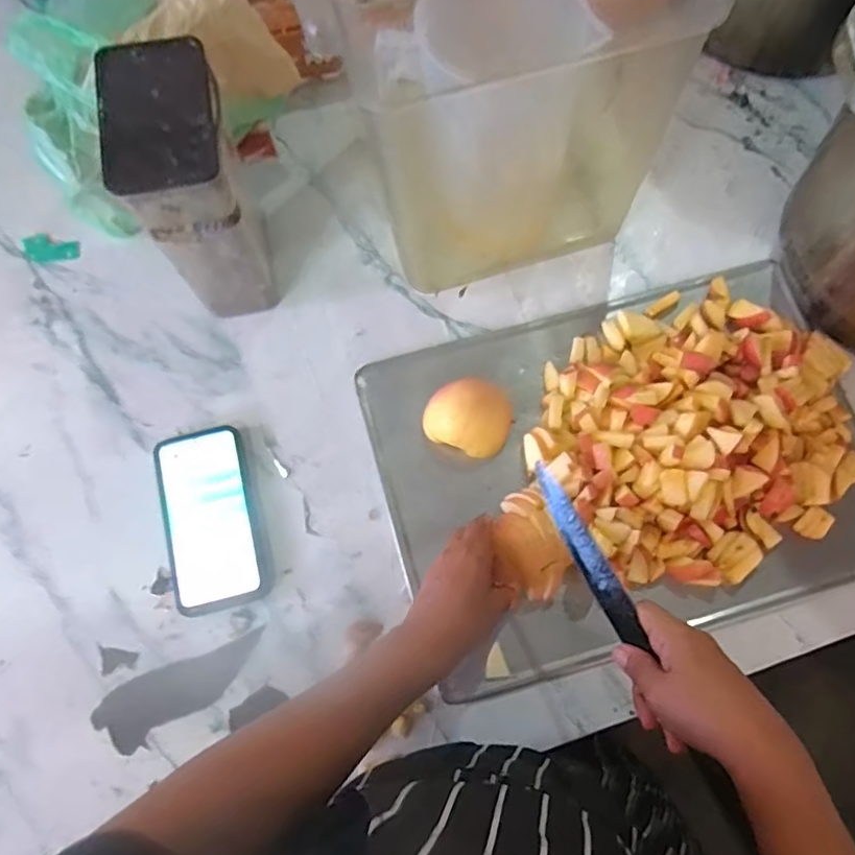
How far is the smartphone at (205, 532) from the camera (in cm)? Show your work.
Opposite edges: (192, 433), (228, 608)
Physical size parallel to the image plane: about 16.7 cm
Size in pixels = sqrt((228 - 192)^2 + (608 - 433)^2) = 179 px
Focal length: about 620 px
Distance from the camera = focal length * physical size / size in pixels = 620 * 16.7 / 179 = 57.8 cm
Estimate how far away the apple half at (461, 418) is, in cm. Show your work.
Opposite edges: (421, 419), (513, 419)
Physical size parallel to the image plane: about 8.7 cm
Size in pixels = 513 - 421 = 92 px
Distance from the camera = focal length * physical size / size in pixels = 620 * 8.7 / 92 = 58.6 cm
